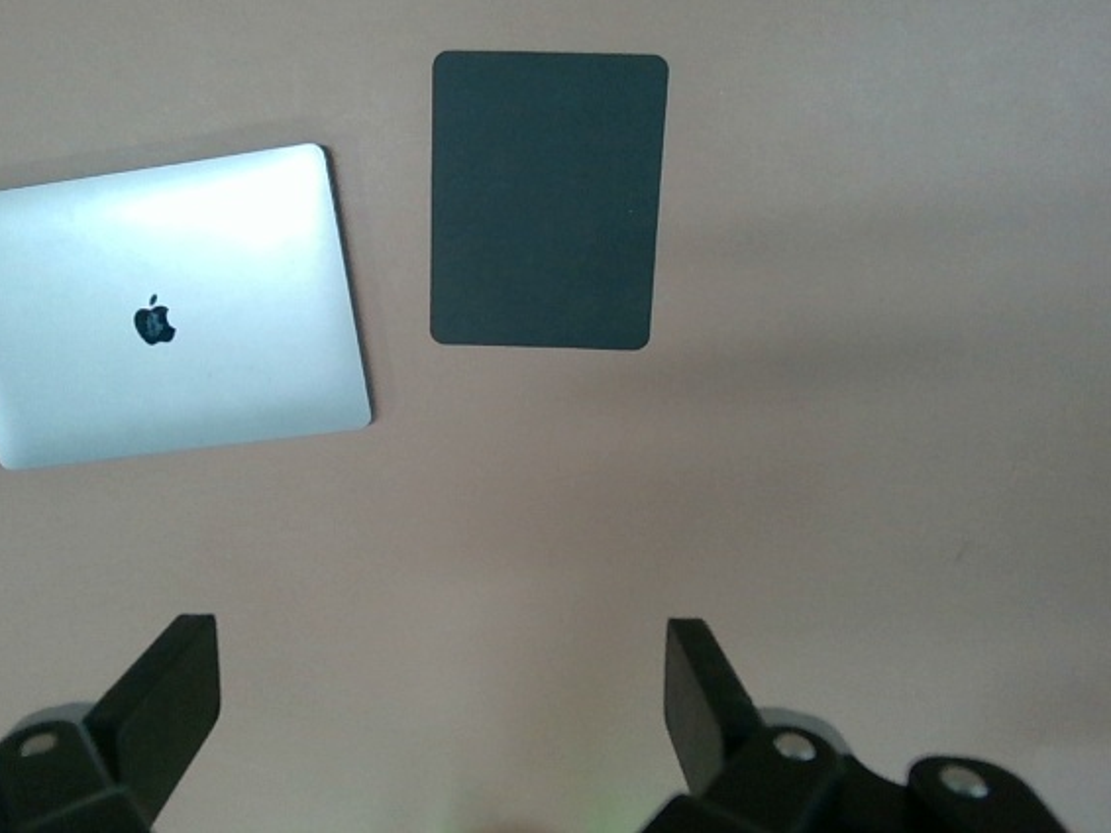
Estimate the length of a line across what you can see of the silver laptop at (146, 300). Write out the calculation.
True size ≈ 21.3 cm
Edges: (127, 173), (169, 451)
Size in the image = sqrt((169 - 127)^2 + (451 - 173)^2) = 281 px
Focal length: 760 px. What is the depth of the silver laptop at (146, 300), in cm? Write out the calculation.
Distance from the camera = focal length * true size / size in the image = 760 * 21.3 / 281 = 57.6 cm
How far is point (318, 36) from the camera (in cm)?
53.2
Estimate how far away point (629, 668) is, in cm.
63.9
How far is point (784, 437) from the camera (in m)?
0.588
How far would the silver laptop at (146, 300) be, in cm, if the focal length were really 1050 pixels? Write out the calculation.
Distance from the camera = focal length * true size / size in the image = 1050 * 21.3 / 281 = 79.6 cm
